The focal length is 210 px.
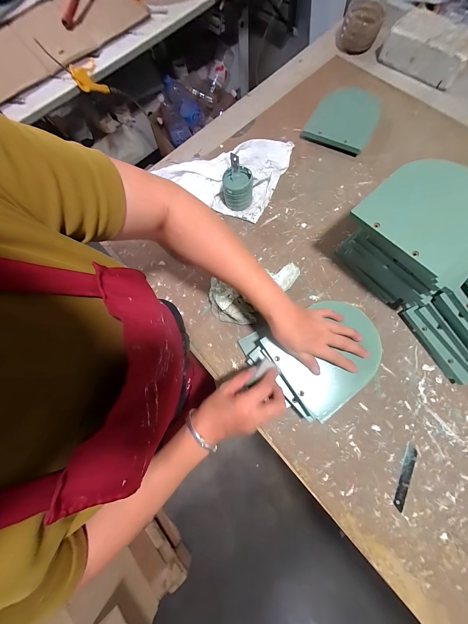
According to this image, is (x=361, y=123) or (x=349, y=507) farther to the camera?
(x=361, y=123)

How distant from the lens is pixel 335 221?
1.584 ft

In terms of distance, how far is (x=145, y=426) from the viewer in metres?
0.225

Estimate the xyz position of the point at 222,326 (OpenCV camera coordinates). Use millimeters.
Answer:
(-23, 30, 438)

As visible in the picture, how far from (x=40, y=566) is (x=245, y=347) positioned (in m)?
0.328

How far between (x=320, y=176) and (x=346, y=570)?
1769 mm

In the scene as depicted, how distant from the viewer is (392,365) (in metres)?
0.396

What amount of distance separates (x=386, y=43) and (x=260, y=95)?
32.7cm

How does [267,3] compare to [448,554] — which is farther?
[267,3]

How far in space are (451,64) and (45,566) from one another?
1.113 m

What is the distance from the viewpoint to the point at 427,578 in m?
0.320

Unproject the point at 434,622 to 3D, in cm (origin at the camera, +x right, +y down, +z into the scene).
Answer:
(29.2, 45.1, 30.8)

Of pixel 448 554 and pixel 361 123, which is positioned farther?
pixel 361 123

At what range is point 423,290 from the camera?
333mm

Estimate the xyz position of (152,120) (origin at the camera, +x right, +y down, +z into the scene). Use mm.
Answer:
(-504, -1191, 1313)

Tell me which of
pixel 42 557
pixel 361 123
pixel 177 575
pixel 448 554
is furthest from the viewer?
pixel 177 575

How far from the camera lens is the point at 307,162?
0.528m

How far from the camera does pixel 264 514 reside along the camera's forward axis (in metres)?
1.098

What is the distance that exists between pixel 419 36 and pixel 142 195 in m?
0.819

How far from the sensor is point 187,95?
1185mm

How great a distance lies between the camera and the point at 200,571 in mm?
1013

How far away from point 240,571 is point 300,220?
167.8 centimetres

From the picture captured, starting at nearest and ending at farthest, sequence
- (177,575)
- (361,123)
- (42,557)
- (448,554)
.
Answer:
(42,557)
(448,554)
(361,123)
(177,575)
